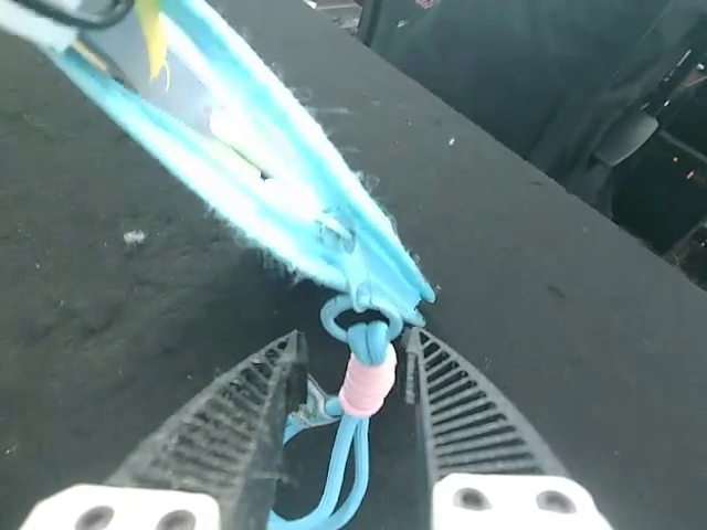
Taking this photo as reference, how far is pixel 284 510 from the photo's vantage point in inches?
8.24

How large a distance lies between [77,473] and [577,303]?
11.79 inches

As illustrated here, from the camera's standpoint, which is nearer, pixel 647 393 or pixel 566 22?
pixel 647 393

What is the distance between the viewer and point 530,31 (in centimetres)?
61.5

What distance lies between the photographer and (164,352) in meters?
0.240

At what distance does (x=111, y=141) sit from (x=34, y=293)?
0.394ft

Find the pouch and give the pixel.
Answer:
(243,145)

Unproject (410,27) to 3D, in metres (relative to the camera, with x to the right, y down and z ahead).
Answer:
(0.088, -0.322, 0.693)

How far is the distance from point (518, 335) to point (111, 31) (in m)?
0.264

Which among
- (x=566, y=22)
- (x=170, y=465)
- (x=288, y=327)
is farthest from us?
(x=566, y=22)

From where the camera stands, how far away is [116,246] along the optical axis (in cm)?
27.1

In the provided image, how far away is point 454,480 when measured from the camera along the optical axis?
79mm

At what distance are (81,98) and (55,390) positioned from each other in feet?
0.695

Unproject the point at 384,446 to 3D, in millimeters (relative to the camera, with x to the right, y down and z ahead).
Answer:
(18, 89, 238)

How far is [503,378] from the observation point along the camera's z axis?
281mm

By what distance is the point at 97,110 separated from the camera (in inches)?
13.21

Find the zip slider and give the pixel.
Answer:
[344,234]

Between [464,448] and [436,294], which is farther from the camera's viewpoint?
[436,294]

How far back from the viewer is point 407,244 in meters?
0.329
